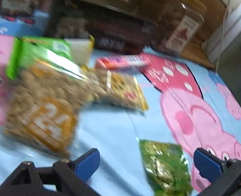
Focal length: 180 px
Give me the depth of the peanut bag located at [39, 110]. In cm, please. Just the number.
15.2
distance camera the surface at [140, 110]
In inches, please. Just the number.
9.8
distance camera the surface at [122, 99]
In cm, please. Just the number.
22.8
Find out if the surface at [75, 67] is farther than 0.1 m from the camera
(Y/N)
Y
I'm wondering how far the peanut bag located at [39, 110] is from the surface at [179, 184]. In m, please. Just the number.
0.167
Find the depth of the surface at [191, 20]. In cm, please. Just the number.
37.9
